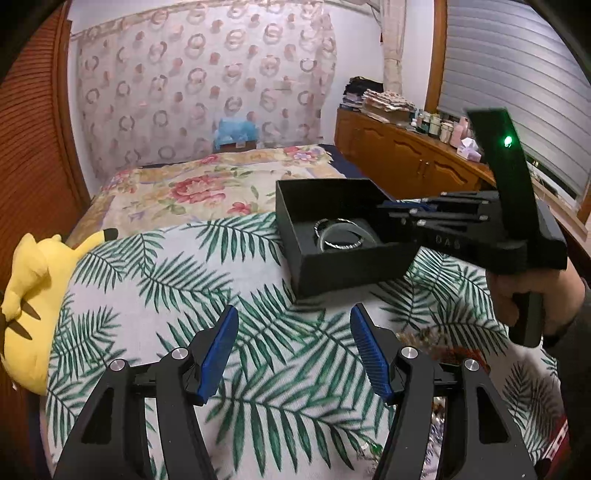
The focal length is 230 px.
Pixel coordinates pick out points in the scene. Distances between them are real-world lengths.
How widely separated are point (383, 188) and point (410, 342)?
5.593 ft

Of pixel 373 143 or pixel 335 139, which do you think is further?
pixel 335 139

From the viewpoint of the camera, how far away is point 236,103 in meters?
1.60

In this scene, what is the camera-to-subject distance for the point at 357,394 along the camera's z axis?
14.7 centimetres

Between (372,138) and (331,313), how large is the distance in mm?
1818

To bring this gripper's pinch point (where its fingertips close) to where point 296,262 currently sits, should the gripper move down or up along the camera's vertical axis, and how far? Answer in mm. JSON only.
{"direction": "up", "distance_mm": 25}

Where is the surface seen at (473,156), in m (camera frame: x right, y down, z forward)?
(1.056, -0.567, 0.952)

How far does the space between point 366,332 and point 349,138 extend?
216.1 centimetres

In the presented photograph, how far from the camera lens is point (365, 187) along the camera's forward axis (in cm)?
28.7

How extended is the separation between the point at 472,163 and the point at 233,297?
55.86 inches

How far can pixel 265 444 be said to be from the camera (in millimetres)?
115

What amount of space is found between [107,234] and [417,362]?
722 millimetres

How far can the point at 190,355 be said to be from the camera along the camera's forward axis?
7.1 centimetres

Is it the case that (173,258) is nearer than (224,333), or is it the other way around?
(224,333)

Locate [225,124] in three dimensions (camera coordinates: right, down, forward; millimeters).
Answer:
(-607, -1090, 1677)

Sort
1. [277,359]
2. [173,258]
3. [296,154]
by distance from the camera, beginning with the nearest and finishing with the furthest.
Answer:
[277,359], [173,258], [296,154]

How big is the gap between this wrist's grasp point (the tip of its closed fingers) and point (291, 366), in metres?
0.07

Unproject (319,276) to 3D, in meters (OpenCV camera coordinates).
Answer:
(0.020, 0.021, 0.194)

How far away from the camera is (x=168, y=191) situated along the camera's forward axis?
36.74 inches

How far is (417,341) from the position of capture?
0.18m

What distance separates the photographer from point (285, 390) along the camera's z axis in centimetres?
14.8

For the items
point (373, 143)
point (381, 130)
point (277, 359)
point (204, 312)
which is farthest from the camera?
point (373, 143)

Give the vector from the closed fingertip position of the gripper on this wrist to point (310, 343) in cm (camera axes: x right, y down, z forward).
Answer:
(1.2, 4.3, 4.8)

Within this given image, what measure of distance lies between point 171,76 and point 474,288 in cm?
212.8

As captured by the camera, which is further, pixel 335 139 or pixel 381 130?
pixel 335 139

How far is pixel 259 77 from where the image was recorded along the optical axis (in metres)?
1.50

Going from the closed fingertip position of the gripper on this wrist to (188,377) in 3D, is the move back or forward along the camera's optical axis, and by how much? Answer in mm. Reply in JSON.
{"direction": "back", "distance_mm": 67}
